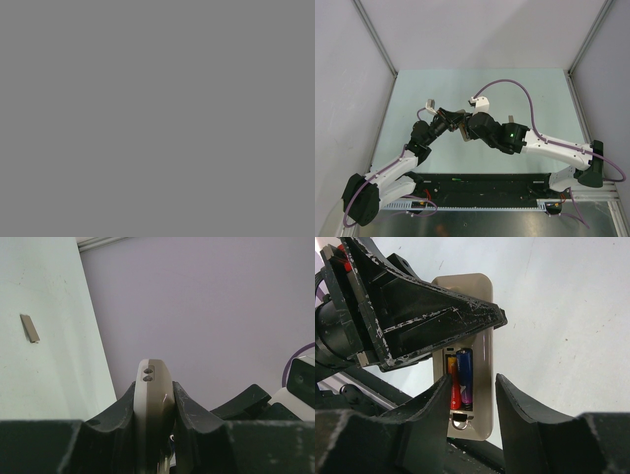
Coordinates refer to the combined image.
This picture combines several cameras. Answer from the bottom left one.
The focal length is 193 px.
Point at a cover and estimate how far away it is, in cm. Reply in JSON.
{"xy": [29, 328], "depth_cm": 38.9}
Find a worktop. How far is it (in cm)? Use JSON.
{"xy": [49, 375], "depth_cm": 42.1}
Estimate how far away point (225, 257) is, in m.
0.76
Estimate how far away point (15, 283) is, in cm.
38.5
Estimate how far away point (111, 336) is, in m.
0.83
